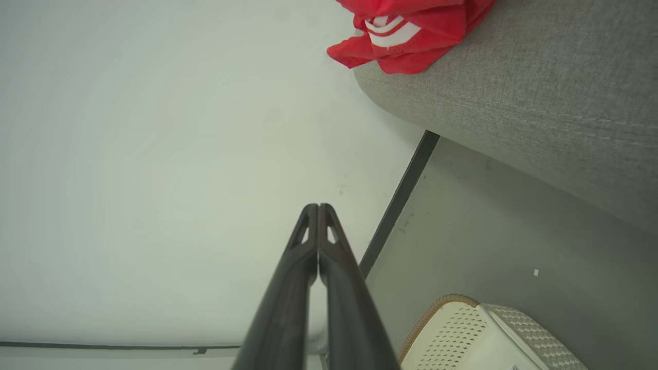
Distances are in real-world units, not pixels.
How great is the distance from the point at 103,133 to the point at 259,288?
21.80 inches

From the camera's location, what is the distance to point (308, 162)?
0.607 meters

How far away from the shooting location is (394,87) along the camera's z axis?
1.047 feet

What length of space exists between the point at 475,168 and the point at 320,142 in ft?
1.150

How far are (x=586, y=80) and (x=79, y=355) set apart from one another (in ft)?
3.766

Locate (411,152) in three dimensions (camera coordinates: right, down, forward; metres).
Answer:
(0.211, -0.133, 0.658)

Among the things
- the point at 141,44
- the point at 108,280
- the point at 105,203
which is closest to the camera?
the point at 141,44

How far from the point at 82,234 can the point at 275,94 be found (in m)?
0.548

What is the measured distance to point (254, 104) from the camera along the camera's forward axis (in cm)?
51.4

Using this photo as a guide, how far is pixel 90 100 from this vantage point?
0.439 m

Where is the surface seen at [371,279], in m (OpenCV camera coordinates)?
(0.139, 0.251, 0.844)

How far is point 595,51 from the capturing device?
0.390 feet

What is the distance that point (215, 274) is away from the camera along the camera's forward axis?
2.379 feet

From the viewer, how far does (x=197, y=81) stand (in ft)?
1.546

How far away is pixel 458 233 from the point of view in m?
0.570

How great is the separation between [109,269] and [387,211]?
2.471 feet

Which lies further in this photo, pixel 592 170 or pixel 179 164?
pixel 179 164

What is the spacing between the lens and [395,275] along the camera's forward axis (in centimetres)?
74.3

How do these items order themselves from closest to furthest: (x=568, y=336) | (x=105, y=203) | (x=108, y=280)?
1. (x=568, y=336)
2. (x=105, y=203)
3. (x=108, y=280)

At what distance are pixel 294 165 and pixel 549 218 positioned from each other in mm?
503

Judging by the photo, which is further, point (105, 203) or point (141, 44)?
point (105, 203)

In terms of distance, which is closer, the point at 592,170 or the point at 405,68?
the point at 592,170

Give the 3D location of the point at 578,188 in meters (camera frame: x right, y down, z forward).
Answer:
(0.178, -0.011, 0.175)
